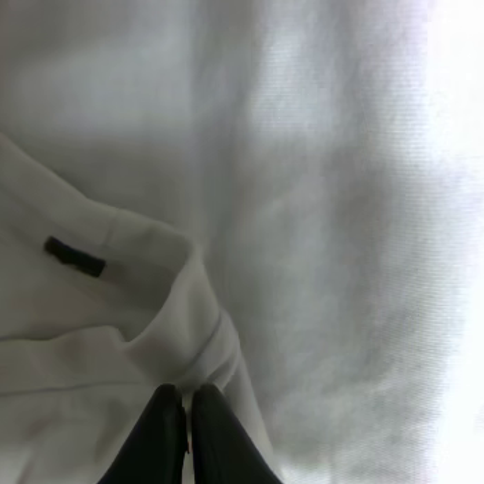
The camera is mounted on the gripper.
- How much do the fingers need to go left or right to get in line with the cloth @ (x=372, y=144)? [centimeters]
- I'd say 3.9 cm to the right.
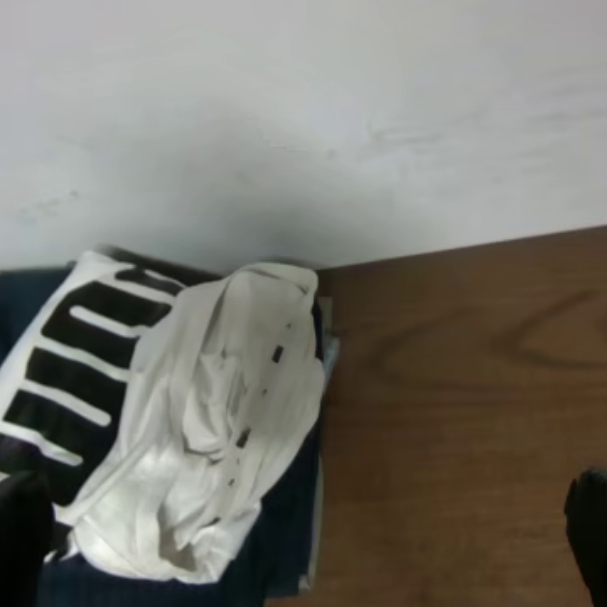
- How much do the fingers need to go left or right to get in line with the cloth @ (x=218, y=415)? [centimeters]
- I'd say 5.5 cm to the left.
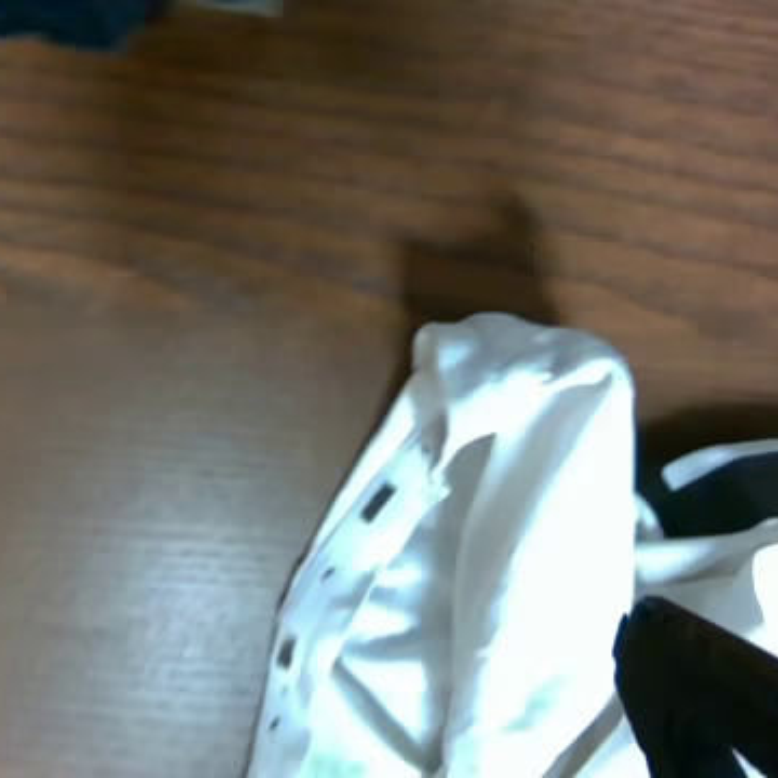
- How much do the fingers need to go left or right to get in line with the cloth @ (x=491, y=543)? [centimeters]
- I'd say 5.7 cm to the right.
